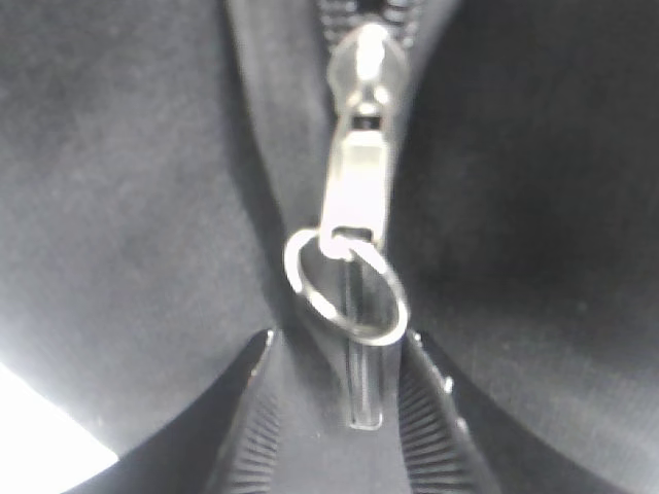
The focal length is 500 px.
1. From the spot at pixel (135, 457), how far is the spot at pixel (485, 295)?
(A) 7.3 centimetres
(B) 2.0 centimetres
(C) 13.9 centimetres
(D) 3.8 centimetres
A
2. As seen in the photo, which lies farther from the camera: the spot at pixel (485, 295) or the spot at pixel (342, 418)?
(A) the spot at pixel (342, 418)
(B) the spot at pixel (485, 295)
A
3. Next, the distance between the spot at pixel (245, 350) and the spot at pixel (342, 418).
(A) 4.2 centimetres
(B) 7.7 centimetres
A
